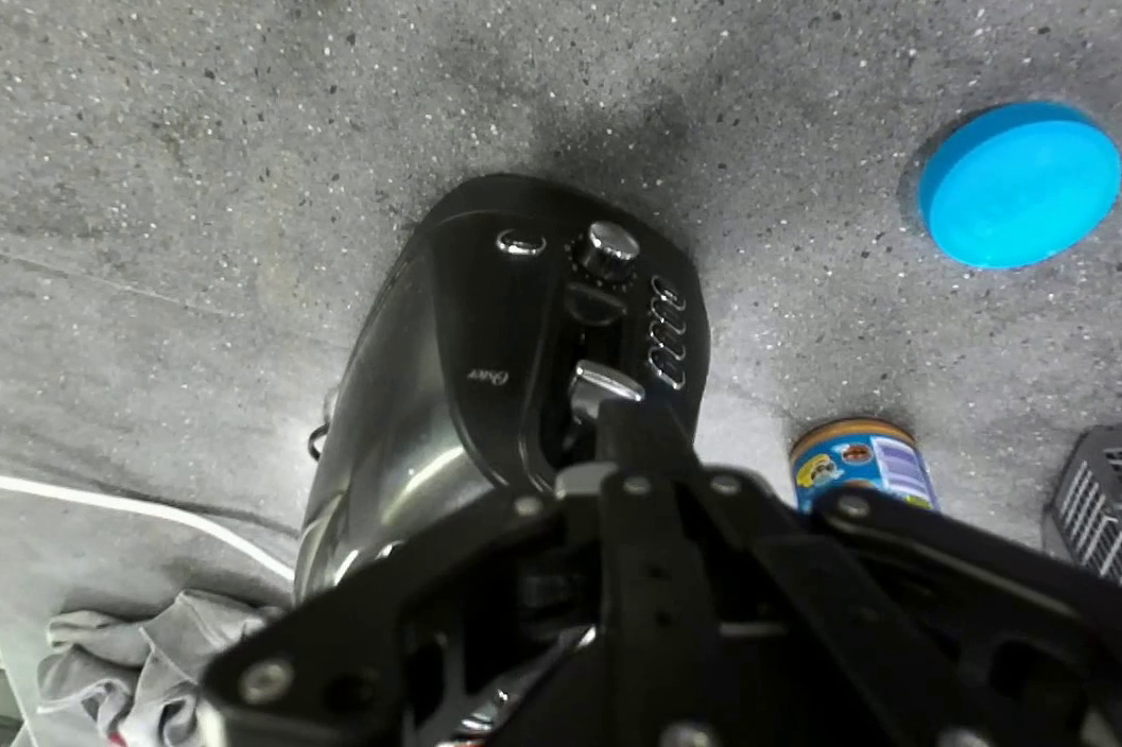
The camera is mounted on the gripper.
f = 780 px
Can you tell me whether the round silver knob or the blue lid is smaller in real life?
the round silver knob
In this photo, with respect to the blue lid, does the round silver knob appear left or right?
left
